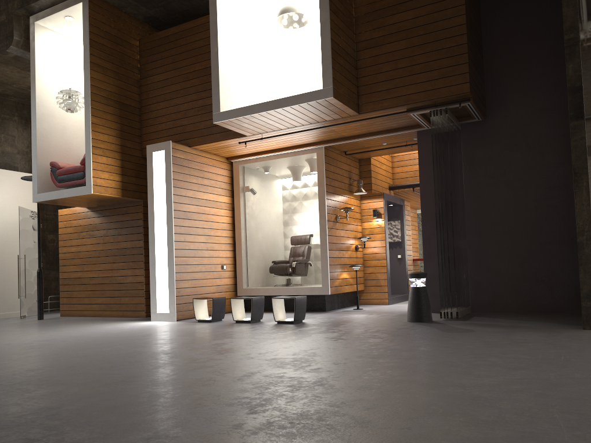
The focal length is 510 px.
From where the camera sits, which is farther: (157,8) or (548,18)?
(157,8)

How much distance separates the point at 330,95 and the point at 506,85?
3.08 meters

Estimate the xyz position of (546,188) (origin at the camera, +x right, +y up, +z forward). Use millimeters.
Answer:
(3751, 487, 7717)

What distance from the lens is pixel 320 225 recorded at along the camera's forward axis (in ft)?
30.6

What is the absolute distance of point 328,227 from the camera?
934cm

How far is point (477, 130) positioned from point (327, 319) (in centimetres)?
384

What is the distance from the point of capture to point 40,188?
9.56m

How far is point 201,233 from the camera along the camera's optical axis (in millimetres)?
9364

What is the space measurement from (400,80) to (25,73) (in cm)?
793

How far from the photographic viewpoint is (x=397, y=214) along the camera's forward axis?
1176 centimetres

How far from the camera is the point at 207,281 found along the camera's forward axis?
9407mm

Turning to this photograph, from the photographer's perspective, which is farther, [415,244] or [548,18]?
[415,244]

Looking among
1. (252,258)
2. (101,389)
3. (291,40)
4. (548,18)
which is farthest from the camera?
(252,258)

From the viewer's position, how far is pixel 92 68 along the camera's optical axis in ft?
29.7

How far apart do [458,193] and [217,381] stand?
5.25 meters

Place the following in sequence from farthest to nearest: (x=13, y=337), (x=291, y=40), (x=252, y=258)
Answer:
(x=252, y=258) → (x=291, y=40) → (x=13, y=337)

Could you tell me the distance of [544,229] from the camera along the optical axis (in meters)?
7.69

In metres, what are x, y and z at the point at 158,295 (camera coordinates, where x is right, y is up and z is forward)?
(-2.37, -1.28, 8.81)

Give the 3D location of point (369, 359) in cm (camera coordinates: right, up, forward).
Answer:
(63, -117, 431)

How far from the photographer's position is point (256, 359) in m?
4.50

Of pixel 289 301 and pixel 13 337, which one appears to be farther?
pixel 289 301

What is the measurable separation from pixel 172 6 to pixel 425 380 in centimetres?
867

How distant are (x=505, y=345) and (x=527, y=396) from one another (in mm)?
1928
